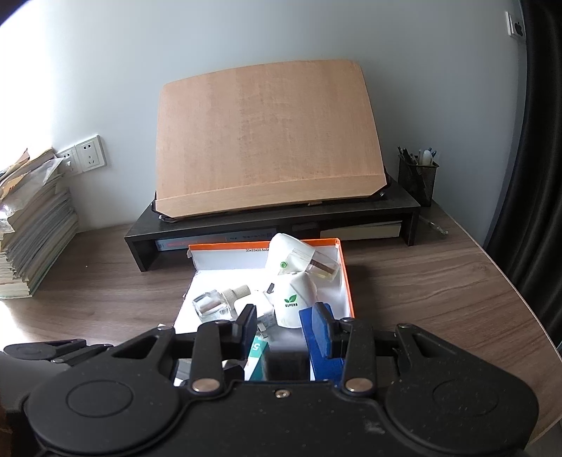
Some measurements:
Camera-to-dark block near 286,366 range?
Around 258 millimetres.
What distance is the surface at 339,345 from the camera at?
It's about 94 millimetres away.
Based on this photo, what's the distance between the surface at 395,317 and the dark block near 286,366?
Around 149 millimetres.
